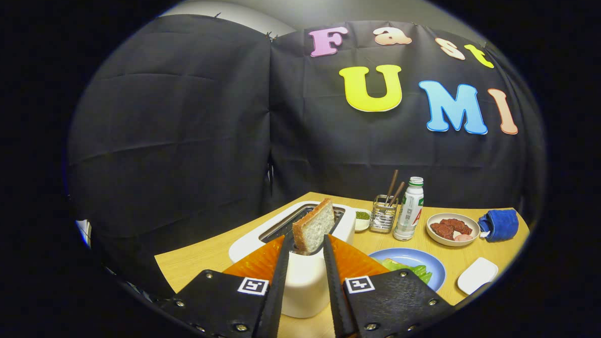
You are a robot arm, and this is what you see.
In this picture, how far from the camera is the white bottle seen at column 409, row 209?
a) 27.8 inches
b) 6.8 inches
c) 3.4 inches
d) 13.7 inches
d) 13.7 inches
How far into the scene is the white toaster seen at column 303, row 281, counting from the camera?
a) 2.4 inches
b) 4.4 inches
b) 4.4 inches
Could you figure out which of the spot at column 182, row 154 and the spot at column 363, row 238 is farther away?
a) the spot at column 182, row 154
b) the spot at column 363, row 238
a) the spot at column 182, row 154
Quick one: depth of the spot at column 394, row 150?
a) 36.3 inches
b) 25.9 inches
b) 25.9 inches
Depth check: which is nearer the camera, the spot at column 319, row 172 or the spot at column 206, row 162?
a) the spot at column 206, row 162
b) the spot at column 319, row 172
a) the spot at column 206, row 162
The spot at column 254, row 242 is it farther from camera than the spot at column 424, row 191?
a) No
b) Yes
a) No
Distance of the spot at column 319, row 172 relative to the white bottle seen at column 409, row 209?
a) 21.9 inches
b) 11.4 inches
a) 21.9 inches
